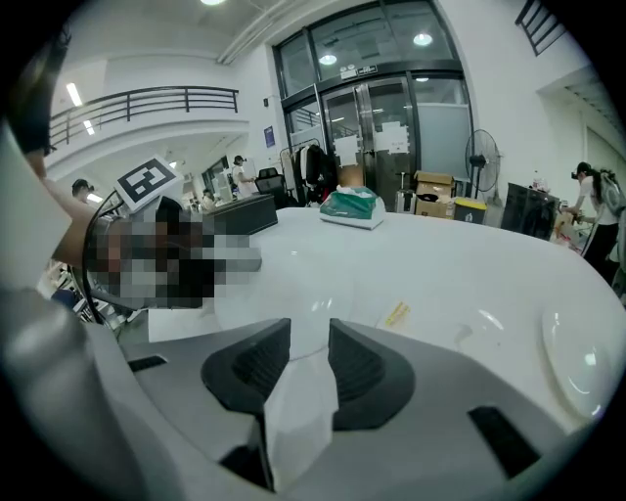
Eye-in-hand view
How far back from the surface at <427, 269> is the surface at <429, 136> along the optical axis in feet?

Approx. 4.8 ft.

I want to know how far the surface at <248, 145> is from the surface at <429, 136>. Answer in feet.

Approx. 13.1 ft.

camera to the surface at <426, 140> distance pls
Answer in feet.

Approx. 5.5 ft.

